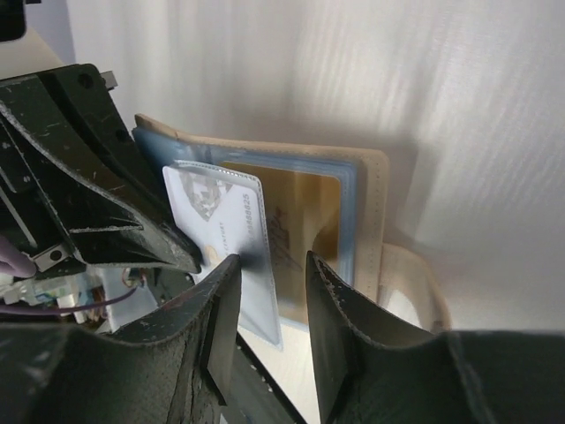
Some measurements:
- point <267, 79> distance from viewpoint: 0.190 meters
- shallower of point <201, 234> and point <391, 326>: point <391, 326>
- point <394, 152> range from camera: 0.138 meters
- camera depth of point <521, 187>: 0.106 meters
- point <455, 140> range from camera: 0.118 meters
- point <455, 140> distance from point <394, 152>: 0.025 meters
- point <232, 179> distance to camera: 0.130 meters
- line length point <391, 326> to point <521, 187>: 0.067 meters
